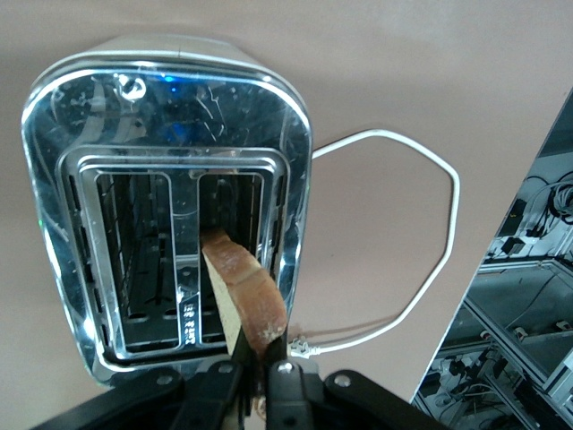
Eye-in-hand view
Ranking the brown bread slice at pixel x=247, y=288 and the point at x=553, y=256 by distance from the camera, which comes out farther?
the point at x=553, y=256
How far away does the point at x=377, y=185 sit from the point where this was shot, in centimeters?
44.6 cm
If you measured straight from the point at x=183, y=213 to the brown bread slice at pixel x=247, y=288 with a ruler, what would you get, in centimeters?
7.7 cm
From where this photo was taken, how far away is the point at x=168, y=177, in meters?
0.188 m
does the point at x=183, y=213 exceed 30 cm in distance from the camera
no
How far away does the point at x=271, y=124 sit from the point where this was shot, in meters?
0.189 m
